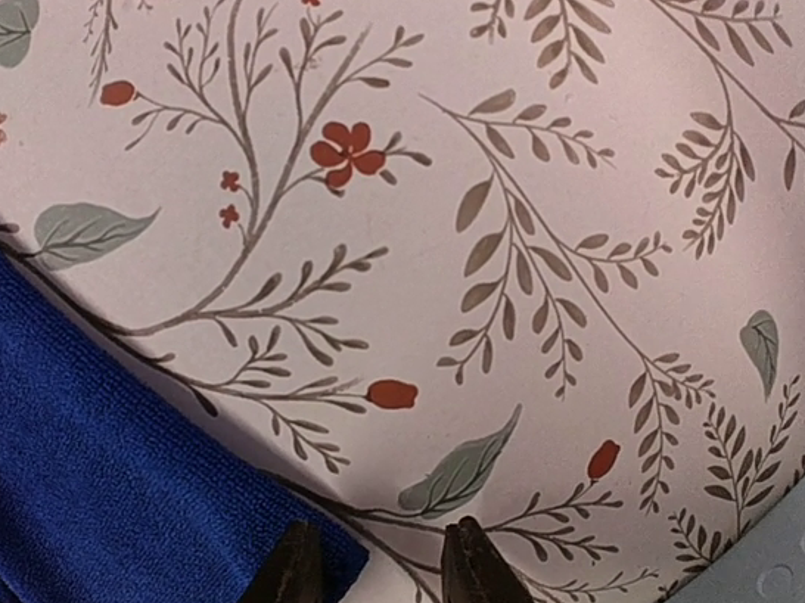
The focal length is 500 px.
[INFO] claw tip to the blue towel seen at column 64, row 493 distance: 8 cm
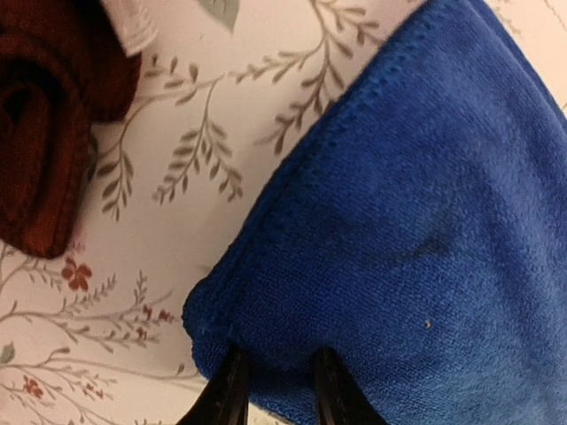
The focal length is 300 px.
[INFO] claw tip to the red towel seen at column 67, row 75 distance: 11 cm
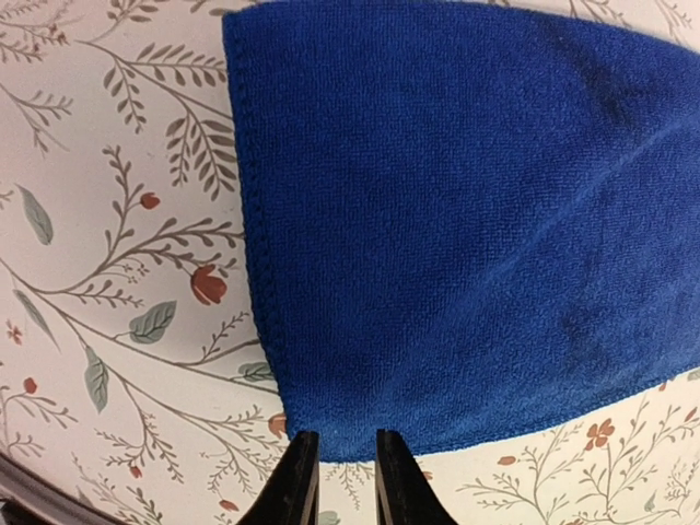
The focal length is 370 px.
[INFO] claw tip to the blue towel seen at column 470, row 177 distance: 8 cm
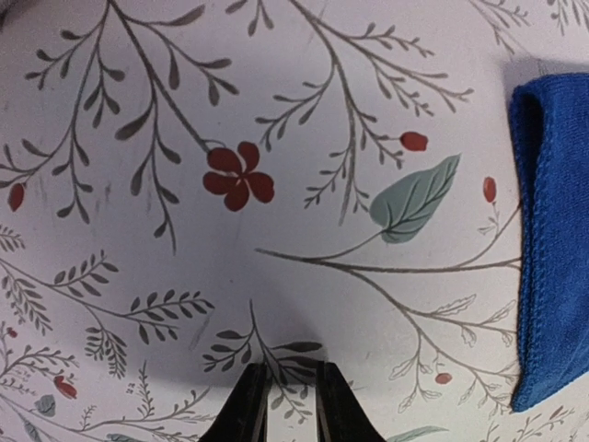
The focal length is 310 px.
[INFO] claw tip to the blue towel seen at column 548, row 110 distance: 12 cm
